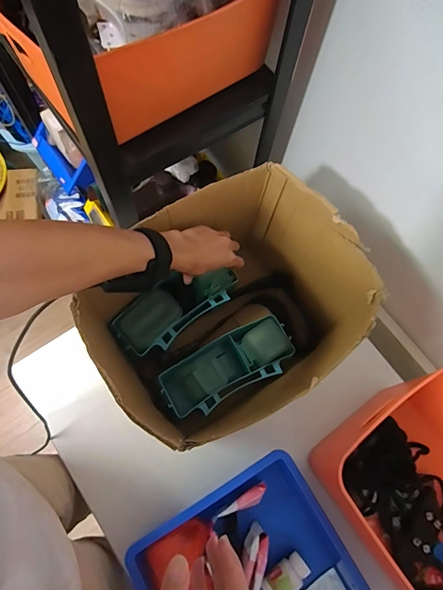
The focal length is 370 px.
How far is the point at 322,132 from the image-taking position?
2.593 ft

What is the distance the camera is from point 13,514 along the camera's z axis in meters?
0.413

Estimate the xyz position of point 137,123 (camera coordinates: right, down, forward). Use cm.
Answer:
(-11.9, -24.3, 52.5)

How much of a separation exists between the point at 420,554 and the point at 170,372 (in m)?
0.498

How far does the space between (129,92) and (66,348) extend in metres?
0.474

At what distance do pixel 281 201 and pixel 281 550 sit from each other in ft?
1.865

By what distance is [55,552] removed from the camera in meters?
0.421

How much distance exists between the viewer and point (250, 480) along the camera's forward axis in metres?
0.589

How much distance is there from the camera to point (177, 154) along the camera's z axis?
58.5 cm

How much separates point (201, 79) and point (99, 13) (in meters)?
0.149

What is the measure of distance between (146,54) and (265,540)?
68.6 cm

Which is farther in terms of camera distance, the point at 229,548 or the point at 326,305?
the point at 326,305

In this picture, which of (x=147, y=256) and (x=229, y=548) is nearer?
(x=229, y=548)

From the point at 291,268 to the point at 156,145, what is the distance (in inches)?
12.40

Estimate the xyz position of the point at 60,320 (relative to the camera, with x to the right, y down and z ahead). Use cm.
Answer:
(-30.6, 4.9, 70.4)

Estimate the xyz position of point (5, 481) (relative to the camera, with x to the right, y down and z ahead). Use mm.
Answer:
(-263, 228, 450)

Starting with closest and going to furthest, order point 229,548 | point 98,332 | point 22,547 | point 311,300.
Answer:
point 229,548, point 22,547, point 98,332, point 311,300

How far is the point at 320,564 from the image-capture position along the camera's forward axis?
0.611m

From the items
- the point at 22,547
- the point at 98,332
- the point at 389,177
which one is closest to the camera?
the point at 22,547

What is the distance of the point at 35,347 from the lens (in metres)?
0.697

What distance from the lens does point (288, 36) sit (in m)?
0.515

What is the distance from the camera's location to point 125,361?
63.9cm

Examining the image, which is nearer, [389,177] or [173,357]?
[173,357]
